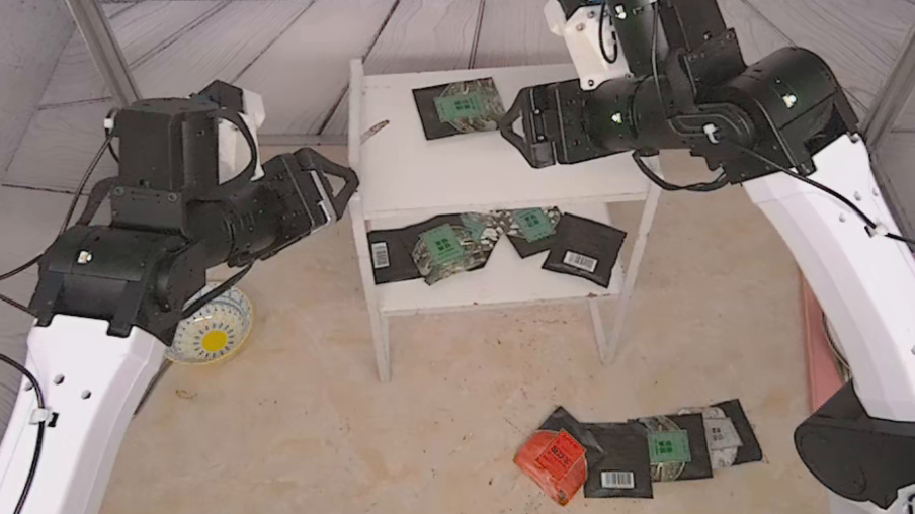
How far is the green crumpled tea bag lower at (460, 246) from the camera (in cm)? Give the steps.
True size: about 10.8 cm
Endpoints: (418, 264), (501, 228)
Size in the image = sqrt((501 - 418)^2 + (264 - 228)^2) = 90 px
Focal length: about 760 px
Depth = focal length * true size / size in the image = 760 * 10.8 / 90 = 91.2 cm
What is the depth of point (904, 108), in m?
1.20
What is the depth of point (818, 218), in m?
0.46
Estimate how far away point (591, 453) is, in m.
0.89
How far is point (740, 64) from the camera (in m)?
0.52
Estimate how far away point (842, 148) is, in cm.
47.4
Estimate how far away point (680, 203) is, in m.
1.16
